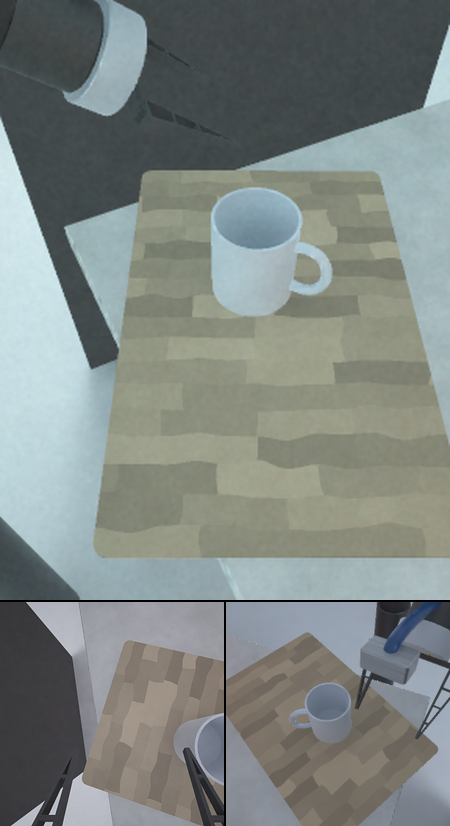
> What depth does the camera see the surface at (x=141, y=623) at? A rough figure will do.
11 inches
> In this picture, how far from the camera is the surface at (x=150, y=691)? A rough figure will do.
10 inches
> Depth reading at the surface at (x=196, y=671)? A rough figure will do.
10 inches
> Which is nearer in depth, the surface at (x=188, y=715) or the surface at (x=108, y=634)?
The surface at (x=188, y=715)
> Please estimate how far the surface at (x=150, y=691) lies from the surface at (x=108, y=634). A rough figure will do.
6 inches
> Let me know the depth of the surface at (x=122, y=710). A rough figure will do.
10 inches
